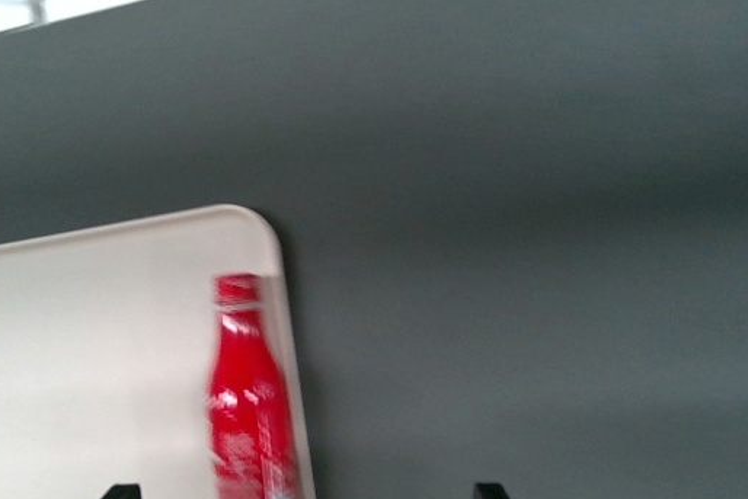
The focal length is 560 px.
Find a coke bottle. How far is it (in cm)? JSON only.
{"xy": [253, 448], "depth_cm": 34.6}
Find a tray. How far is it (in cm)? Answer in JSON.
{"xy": [26, 418], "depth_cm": 41.7}
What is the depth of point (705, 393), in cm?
33.7
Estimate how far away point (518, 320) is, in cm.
35.5
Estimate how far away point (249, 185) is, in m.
0.39
